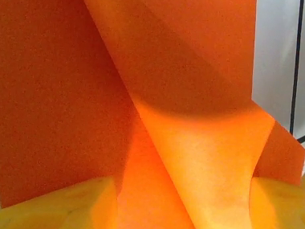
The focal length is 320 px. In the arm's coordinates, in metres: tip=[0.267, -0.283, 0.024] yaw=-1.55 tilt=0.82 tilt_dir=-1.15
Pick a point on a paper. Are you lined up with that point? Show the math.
Paper: at (43, 67)
Going straight down, the gripper lands at: (163, 182)
Error right in the picture ≈ -0.031 m
Error up in the picture ≈ 0.039 m
Picture right, in the arm's axes = (cos(yaw), sin(yaw)) = (cos(-1.55), sin(-1.55)) = (0.021, -1.000)
Picture up, in the arm's axes = (-sin(yaw), cos(yaw)) = (1.000, 0.021)
Move = error right × picture right + error up × picture up = -0.031 × (0.021, -1.000) + 0.039 × (1.000, 0.021) = (0.038, 0.032) m
Goal = tip + move = (0.267, -0.283) + (0.038, 0.032) = (0.305, -0.251) m
Length of the move = √(0.038² + 0.032²) = 0.050 m
Lined up (within 0.02 m)? 0.050 ≥ 0.02, so no
